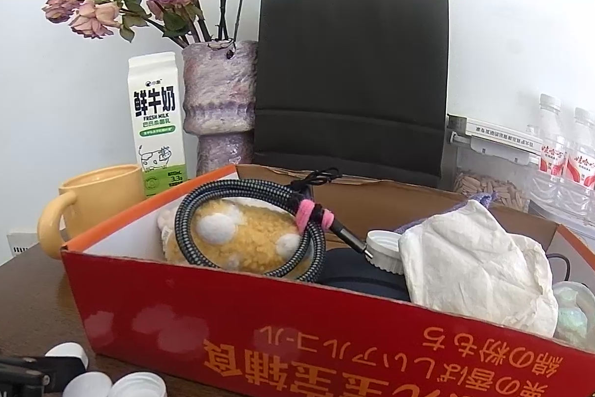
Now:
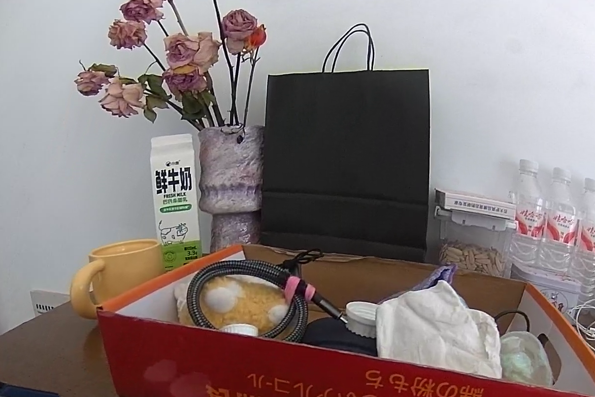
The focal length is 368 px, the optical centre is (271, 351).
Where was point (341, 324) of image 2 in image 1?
[362, 257]
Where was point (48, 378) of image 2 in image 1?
[15, 336]
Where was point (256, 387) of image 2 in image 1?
[272, 344]
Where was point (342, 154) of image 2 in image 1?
[348, 70]
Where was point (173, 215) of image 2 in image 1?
[154, 138]
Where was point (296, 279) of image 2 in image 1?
[310, 203]
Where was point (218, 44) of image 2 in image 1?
out of view
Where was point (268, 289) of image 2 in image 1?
[274, 214]
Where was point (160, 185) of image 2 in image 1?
[140, 106]
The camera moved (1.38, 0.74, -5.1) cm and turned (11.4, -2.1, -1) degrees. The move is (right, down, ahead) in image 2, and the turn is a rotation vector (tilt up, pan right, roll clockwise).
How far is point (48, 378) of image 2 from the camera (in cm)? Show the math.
In image 1: (15, 336)
Lens distortion: too large to triangulate
Estimated depth: about 28.5 cm
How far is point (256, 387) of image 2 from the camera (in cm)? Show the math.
In image 1: (272, 344)
Lens distortion: small
Without the rotation = (272, 344) rotated by (-11.4, 2.1, 1) degrees = (285, 418)
Shift in y = 418 - 387 = 31 px
Pixels from centre = 418 - 351 = 67 px
Depth = (focal length * move down - pixels from centre * move ahead) / shift = (368 * 0.74 - 67 * (-5.1)) / 31 = (272.32 - (-341.7)) / 31 = 614.02 / 31 = 19.8 cm
